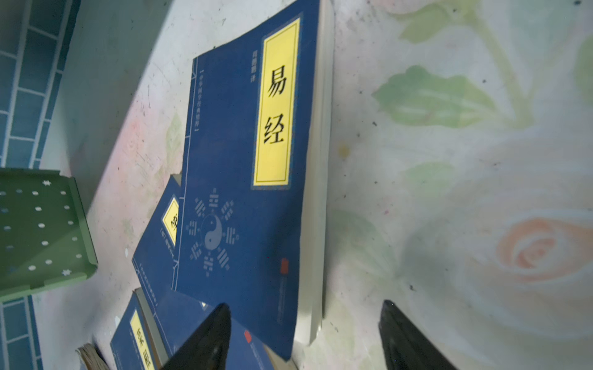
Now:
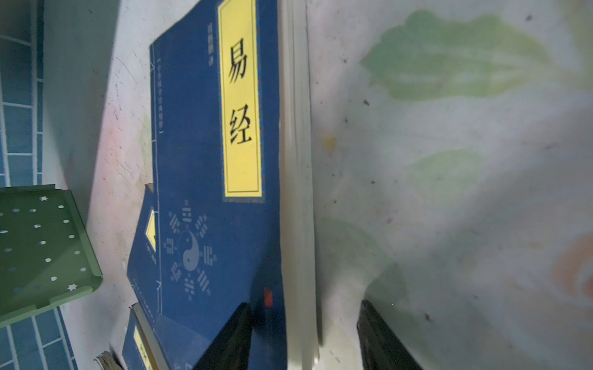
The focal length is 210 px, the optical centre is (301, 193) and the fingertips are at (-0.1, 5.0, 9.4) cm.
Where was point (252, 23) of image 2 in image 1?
[294, 55]
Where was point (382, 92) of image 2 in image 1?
[387, 118]
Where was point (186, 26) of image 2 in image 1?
[232, 49]
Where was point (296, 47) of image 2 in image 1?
[325, 77]
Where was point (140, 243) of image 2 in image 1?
[154, 228]
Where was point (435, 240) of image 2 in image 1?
[419, 227]
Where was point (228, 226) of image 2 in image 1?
[253, 210]
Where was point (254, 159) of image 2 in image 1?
[283, 156]
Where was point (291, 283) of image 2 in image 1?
[309, 252]
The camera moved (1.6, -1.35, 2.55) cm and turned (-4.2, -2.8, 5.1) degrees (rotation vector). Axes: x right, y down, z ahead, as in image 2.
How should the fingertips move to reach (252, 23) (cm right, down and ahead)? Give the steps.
In image 1: (294, 55)
Lens distortion: small
With the camera's turn undone = (294, 55) rotated by (4.2, 2.8, -5.1) degrees = (291, 33)
Disparity in x = 291 - 252 = 39 px
Pixels from centre = 291 - 301 = -10 px
Depth = (focal length * move right - pixels from centre * move ahead) / disparity = (210 * 1.6 - (-10) * 2.55) / 39 = (336 - (-25.5)) / 39 = 361.5 / 39 = 9.3 cm
Right of the camera ~ -2.2 cm
Down from the camera ~ -7.1 cm
From the fingertips = (right, down, depth) - fingertips = (-2.2, -7.1, 9.3) - (-0.1, 5.0, 9.4) = (-2.1, -12.1, -0.1) cm
Would closing now pinch that exact spot? no
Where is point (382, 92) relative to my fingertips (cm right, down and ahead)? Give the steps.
In image 1: (387, 118)
Lens distortion: small
With the camera's turn undone = (387, 118) rotated by (4.2, 2.8, -5.1) degrees = (394, 90)
Disparity in x = 394 - 382 = 12 px
Pixels from centre = 394 - 301 = 93 px
Depth = (focal length * move right - pixels from centre * move ahead) / disparity = (210 * 1.6 - 93 * 2.55) / 12 = (336 - 237.15) / 12 = 98.85 / 12 = 8.2 cm
Right of the camera ~ 3.2 cm
Down from the camera ~ -3.7 cm
From the fingertips = (right, down, depth) - fingertips = (3.2, -3.7, 8.2) - (-0.1, 5.0, 9.4) = (3.3, -8.7, -1.2) cm
Would closing now pinch that exact spot? no
